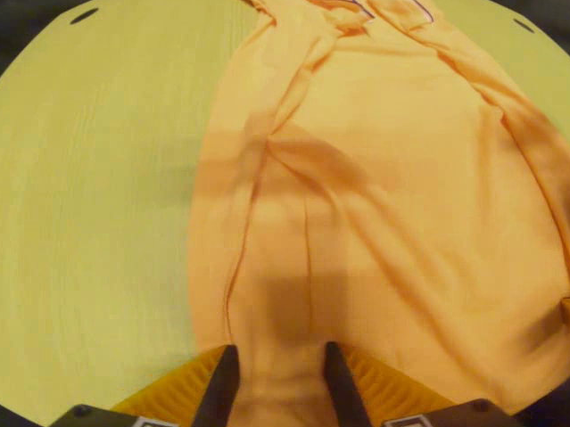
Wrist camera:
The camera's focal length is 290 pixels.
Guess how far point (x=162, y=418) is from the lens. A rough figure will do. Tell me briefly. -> Along the camera's viewing axis, point (x=162, y=418) is 6 centimeters out.
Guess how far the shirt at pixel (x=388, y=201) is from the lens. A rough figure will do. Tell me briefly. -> Along the camera's viewing axis, the shirt at pixel (x=388, y=201) is 15 centimeters out.
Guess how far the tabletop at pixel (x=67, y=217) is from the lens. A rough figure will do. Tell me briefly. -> Along the camera's viewing axis, the tabletop at pixel (x=67, y=217) is 15 centimeters out.
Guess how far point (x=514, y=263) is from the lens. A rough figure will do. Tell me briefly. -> Along the camera's viewing axis, point (x=514, y=263) is 14 centimeters out.
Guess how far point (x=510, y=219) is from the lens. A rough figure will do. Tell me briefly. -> Along the camera's viewing axis, point (x=510, y=219) is 14 centimeters out.
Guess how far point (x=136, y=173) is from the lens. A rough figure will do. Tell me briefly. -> Along the camera's viewing axis, point (x=136, y=173) is 16 centimeters out.
